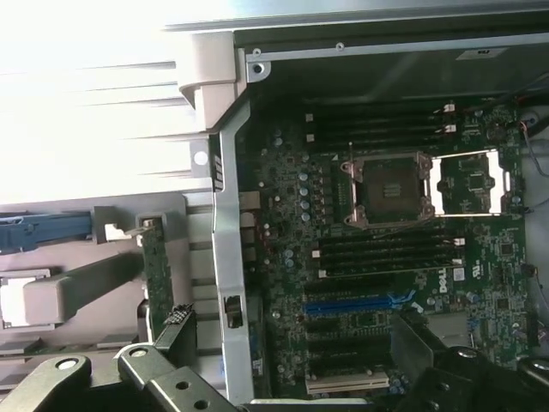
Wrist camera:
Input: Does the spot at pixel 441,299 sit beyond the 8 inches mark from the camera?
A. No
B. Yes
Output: B
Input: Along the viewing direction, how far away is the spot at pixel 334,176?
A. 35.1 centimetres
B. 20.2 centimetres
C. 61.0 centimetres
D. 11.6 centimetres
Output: A
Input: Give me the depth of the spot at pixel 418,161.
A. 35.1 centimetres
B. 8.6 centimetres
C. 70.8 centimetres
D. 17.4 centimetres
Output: A
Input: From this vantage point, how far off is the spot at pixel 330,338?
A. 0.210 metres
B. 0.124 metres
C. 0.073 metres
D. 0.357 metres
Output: D
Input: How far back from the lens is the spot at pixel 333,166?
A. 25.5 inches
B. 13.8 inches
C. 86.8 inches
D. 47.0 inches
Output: B
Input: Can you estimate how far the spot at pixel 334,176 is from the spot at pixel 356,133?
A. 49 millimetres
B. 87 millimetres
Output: A
